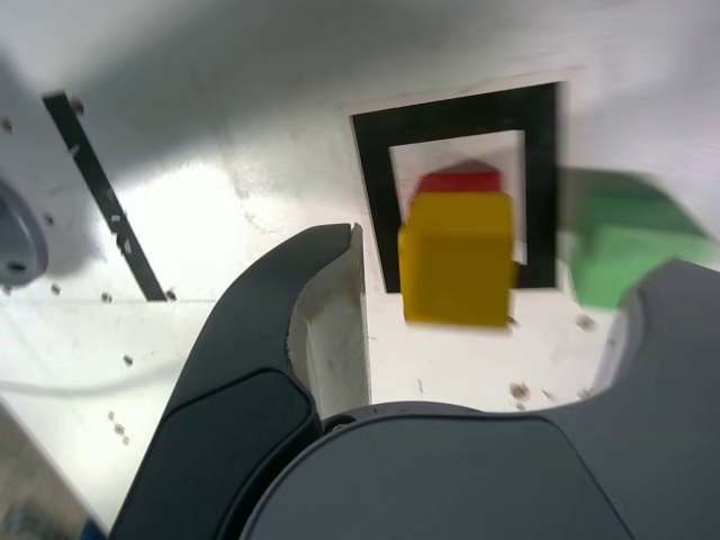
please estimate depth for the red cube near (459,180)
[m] Approx. 0.213 metres.
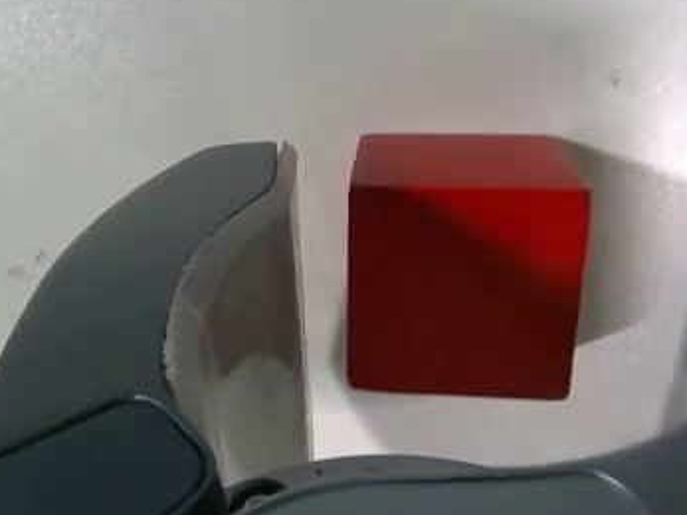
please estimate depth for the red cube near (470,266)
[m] Approx. 0.132 metres.
